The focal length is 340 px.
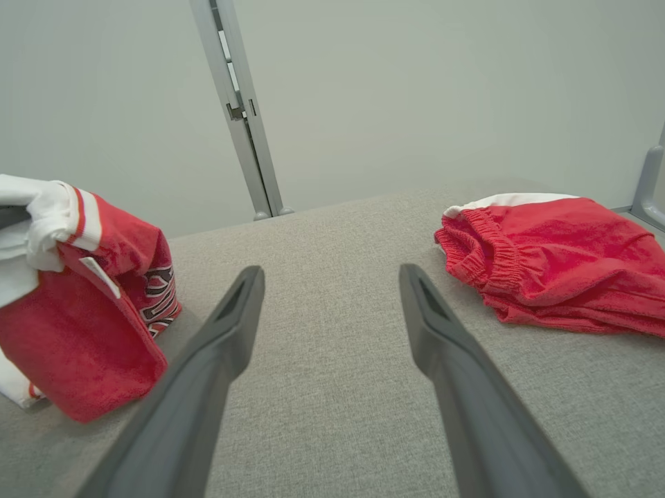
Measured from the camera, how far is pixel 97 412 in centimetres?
22.2

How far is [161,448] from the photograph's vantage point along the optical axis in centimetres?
5.4

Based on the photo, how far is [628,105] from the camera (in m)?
0.816

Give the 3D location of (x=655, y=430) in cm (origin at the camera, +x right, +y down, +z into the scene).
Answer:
(18.4, 10.3, 19.1)

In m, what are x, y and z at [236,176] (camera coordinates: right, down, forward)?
(-0.231, -0.174, 0.815)

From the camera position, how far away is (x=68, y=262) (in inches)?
7.49

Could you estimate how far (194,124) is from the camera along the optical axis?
0.745 metres

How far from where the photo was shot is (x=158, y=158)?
2.526 ft

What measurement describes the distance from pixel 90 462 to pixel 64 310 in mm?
104

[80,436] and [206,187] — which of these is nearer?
[80,436]

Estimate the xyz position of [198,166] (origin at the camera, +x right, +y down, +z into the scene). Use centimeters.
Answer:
(-31.6, -19.5, 79.2)

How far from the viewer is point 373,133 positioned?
2.617 ft

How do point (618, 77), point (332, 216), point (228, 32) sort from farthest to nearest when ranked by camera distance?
point (618, 77) → point (228, 32) → point (332, 216)

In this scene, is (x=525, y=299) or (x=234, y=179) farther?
(x=234, y=179)

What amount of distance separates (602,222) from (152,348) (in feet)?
1.219

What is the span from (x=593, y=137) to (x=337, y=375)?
0.955 meters

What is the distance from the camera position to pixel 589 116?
0.822 m

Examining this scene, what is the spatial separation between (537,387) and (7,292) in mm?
329

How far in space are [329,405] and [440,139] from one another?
0.742m

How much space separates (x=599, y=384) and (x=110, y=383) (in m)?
0.321

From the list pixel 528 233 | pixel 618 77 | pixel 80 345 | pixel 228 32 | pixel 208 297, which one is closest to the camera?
pixel 80 345

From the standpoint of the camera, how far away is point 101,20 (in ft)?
2.058

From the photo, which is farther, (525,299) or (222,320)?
(525,299)
